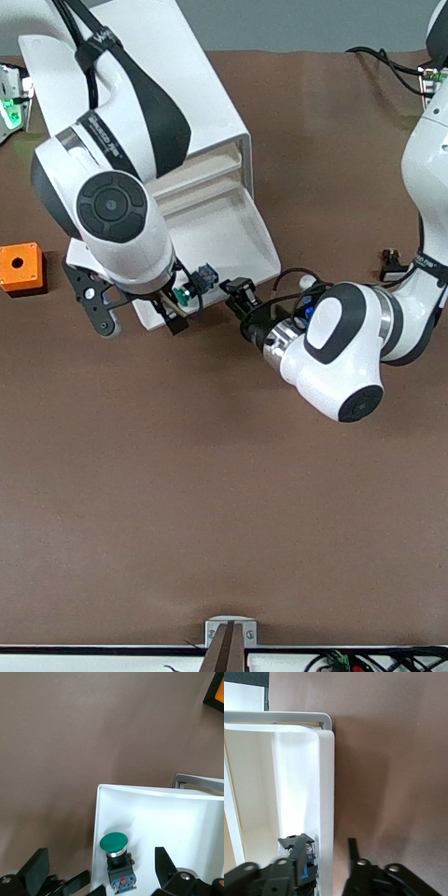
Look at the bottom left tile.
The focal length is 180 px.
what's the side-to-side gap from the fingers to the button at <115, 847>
right by 0.013 m
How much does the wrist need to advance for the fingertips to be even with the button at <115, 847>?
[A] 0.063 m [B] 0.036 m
A
